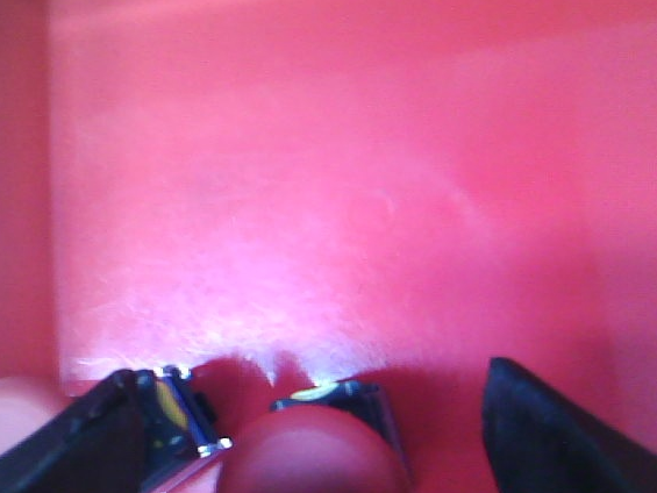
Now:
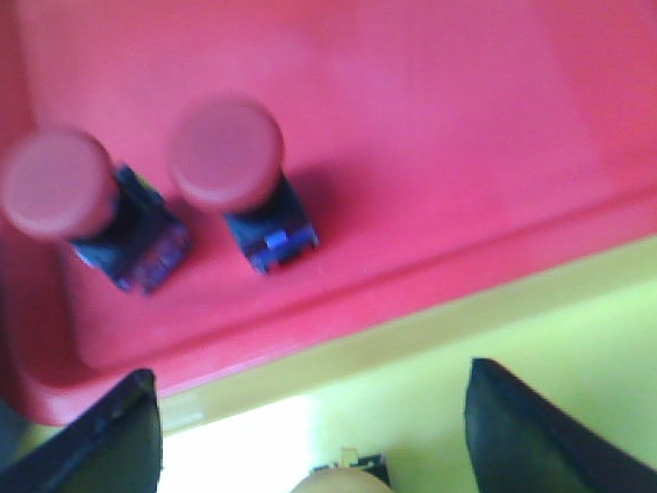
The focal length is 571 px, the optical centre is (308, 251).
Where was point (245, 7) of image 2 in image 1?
[371, 65]
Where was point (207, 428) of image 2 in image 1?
out of view
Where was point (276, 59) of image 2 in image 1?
[402, 163]
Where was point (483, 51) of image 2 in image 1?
out of view
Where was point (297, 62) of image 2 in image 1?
[433, 174]
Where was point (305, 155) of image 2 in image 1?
[420, 329]
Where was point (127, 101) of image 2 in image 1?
[177, 179]
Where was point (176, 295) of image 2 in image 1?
out of view
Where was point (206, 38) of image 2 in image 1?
[304, 104]
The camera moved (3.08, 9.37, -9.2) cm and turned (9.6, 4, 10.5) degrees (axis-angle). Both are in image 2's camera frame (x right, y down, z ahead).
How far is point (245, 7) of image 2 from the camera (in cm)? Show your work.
In image 1: (371, 65)
Lens distortion: small
Corrected for the turn = (371, 65) rotated by (-9.6, -4, -10.5) degrees = (304, 162)
Disparity in y = 162 − 7 = 155 px
Pixels from centre = 162 − 251 = -89 px
Depth = (focal length × move down − pixels from centre × move ahead) ÷ disparity = (571 × 9.37 − (-89) × (-9.2)) ÷ 155 = (5350.27 − 818.8) ÷ 155 = 4531.47 ÷ 155 = 29.2 cm
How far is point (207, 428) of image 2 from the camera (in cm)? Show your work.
In image 1: out of view, so can't triangulate
Depth ≈ 24.0 cm
